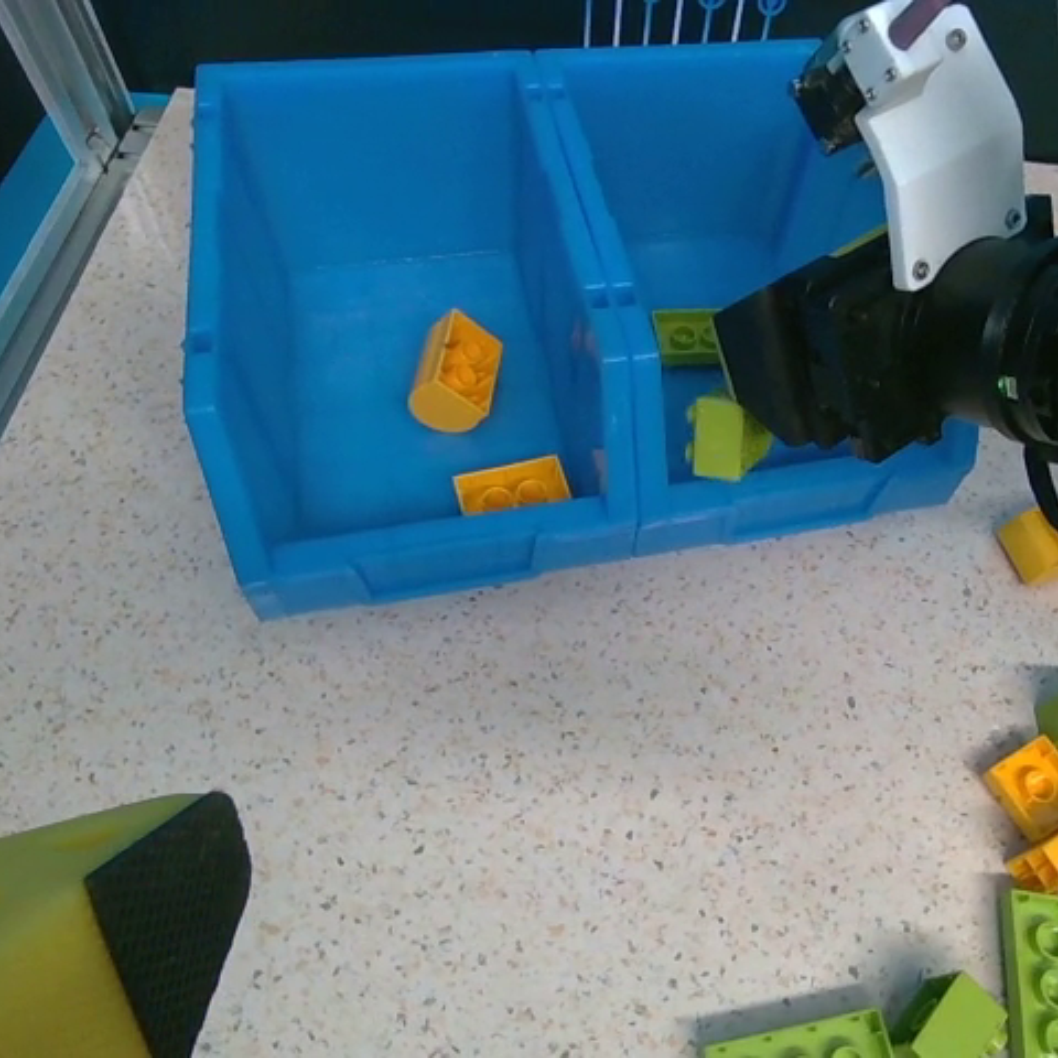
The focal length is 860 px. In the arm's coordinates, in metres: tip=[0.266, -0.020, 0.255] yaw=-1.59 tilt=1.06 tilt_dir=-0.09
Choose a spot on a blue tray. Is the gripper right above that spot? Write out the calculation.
Blue tray: at (415, 563)
Where the gripper would land: (568, 1014)
Gap right in the picture ≈ -0.070 m
Gap up in the picture ≈ 0.149 m
Picture right, in the arm's axes = (cos(yaw), sin(yaw)) = (cos(-1.59), sin(-1.59)) = (-0.019, -1.000)
Picture up, in the arm's axes = (-sin(yaw), cos(yaw)) = (1.000, -0.019)
Move = gap right × picture right + gap up × picture up = -0.070 × (-0.019, -1.000) + 0.149 × (1.000, -0.019) = (0.150, 0.067) m
Target = tip + move = (0.266, -0.020) + (0.150, 0.067) = (0.416, 0.047) m
Length of the move = √(0.150² + 0.067²) = 0.164 m
Lined up (within 0.02 m)? 0.164 ≥ 0.02, so no
